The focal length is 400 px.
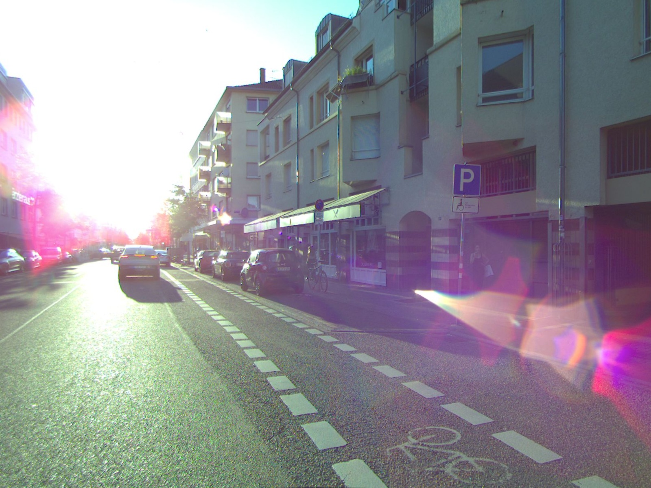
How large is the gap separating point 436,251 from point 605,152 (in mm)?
5211

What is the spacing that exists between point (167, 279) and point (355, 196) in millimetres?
9250

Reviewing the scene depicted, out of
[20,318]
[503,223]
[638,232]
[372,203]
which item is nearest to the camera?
[20,318]

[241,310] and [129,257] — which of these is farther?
[129,257]

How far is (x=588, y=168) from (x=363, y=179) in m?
8.85

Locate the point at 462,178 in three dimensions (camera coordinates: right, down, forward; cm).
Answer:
(272, -125, 802)

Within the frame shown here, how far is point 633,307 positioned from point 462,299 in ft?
12.4

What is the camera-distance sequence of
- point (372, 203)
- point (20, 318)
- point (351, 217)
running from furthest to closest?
1. point (351, 217)
2. point (372, 203)
3. point (20, 318)

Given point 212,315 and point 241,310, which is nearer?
point 212,315

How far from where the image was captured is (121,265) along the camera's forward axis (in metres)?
17.9

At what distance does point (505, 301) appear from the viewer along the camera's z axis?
10.4 metres

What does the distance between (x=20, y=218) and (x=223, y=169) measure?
24.3 meters

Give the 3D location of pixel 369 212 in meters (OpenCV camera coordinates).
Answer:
(1.68, -1.16, 15.37)

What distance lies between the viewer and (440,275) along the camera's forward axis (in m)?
12.3

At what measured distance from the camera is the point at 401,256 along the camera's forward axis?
14.3 m

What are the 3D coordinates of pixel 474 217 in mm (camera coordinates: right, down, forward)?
(4751, -820, 12872)

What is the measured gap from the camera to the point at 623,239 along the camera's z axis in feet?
32.0

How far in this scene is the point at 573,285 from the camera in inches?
337

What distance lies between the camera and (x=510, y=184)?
1141 cm

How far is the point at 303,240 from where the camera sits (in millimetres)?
22267

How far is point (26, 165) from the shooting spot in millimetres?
33991

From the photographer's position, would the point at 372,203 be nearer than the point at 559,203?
No

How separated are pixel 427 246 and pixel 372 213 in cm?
236
